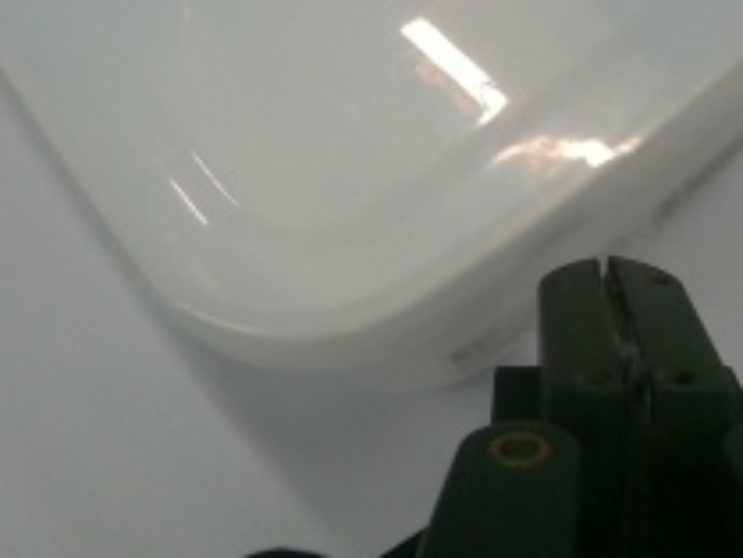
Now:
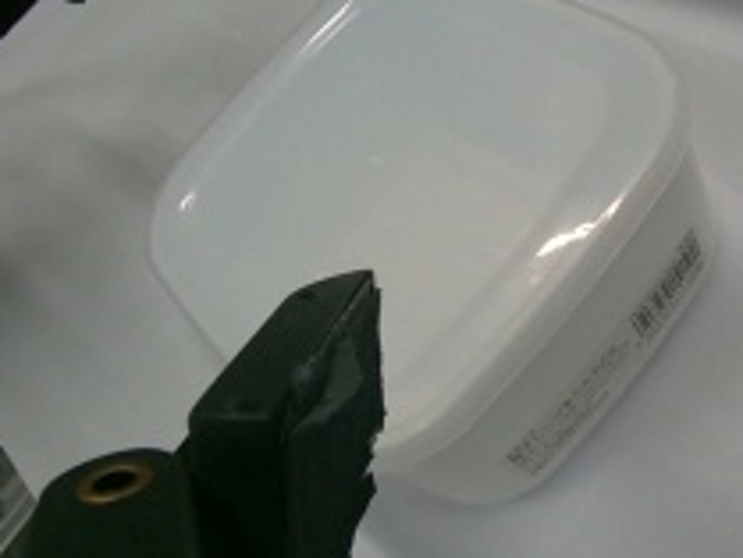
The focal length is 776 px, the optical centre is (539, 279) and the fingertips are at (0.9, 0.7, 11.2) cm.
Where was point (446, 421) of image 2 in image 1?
[402, 323]
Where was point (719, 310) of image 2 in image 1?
[736, 201]
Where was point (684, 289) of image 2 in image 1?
[718, 174]
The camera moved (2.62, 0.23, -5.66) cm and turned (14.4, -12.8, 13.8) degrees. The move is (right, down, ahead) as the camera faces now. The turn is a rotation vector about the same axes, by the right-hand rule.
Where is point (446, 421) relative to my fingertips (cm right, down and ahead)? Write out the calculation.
In image 1: (402, 323)
Lens distortion: small
Without the rotation = (402, 323) rotated by (-14.4, 12.8, -13.8) degrees = (613, 535)
Parallax in x = 613 - 446 = 167 px
Pixels from centre = 613 - 539 = 74 px
Depth = (focal length * move right - pixels from centre * move ahead) / parallax = (776 * 2.62 - 74 * (-5.66)) / 167 = (2033.12 - (-418.84)) / 167 = 2451.96 / 167 = 14.7 cm
Right of the camera = (x - centre x) * depth / focal length = (446 - 539) * 14.7 / 776 = -1.8 cm
Down from the camera = (y - centre y) * depth / focal length = (421 - 279) * 14.7 / 776 = 2.7 cm
From the fingertips = (right, down, depth) - fingertips = (-1.8, 2.7, 14.7) - (0.9, 0.7, 11.2) = (-2.7, 2.0, 3.5) cm
Between the fingers? no
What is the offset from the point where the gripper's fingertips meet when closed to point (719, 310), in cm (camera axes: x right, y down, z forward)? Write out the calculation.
In image 1: (736, 201)
Lens distortion: small
Without the rotation = (736, 201) rotated by (-14.4, 12.8, -13.8) degrees = (931, 327)
Parallax in x = 931 - 719 = 212 px
Pixels from centre = 931 - 539 = 392 px
Depth = (focal length * move right - pixels from centre * move ahead) / parallax = (776 * 2.62 - 392 * (-5.66)) / 212 = (2033.12 - (-2218.72)) / 212 = 4251.84 / 212 = 20.1 cm
Right of the camera = (x - centre x) * depth / focal length = (719 - 539) * 20.1 / 776 = 4.7 cm
Down from the camera = (y - centre y) * depth / focal length = (310 - 279) * 20.1 / 776 = 0.8 cm
From the fingertips = (right, down, depth) - fingertips = (4.7, 0.8, 20.1) - (0.9, 0.7, 11.2) = (3.8, 0.1, 8.9) cm
Between the fingers? no
